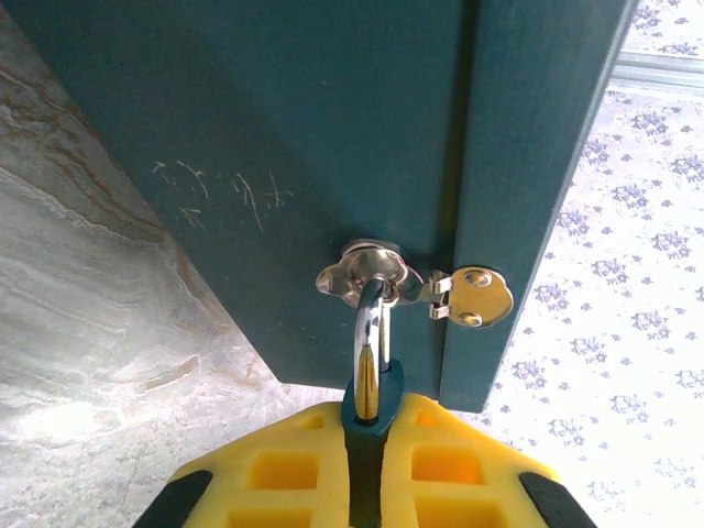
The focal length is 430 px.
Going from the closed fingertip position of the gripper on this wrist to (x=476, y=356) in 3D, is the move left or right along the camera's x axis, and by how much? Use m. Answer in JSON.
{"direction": "right", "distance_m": 0.028}

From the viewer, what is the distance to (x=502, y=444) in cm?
7.0

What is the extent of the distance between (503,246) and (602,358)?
2.046 feet

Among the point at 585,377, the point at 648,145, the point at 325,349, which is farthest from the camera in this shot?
the point at 648,145

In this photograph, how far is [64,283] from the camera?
4.22 inches

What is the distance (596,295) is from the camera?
611 mm

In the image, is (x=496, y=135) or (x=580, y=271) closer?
(x=496, y=135)

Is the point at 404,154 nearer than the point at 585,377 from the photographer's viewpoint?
Yes

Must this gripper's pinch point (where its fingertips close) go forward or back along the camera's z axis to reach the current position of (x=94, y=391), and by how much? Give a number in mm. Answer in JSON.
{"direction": "forward", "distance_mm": 32}

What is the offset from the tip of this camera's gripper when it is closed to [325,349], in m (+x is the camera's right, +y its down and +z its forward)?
(-0.011, -0.010, 0.036)

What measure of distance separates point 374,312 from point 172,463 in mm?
141

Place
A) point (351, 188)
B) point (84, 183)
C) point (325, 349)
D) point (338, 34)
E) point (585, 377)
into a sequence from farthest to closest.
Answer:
point (585, 377), point (325, 349), point (84, 183), point (351, 188), point (338, 34)

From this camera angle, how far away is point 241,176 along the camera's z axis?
7.2cm

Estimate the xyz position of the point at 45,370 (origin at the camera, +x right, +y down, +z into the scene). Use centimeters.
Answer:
(-8.0, 2.7, 10.9)

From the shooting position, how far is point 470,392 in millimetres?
125

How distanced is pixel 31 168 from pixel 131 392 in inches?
3.03

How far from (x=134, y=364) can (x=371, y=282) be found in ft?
0.32

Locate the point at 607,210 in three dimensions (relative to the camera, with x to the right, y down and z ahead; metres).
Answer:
(0.368, -0.079, 0.630)

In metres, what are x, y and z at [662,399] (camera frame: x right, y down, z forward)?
(0.402, 0.178, 0.561)

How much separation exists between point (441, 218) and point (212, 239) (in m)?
0.05

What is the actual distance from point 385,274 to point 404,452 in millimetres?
30

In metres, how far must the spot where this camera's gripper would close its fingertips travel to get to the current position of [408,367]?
0.03

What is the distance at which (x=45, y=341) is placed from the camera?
0.351 feet

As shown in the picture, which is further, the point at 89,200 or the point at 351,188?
the point at 89,200

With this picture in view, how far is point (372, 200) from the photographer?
0.230 feet

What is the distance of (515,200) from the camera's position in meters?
0.06

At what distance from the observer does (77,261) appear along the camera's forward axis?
0.11 m
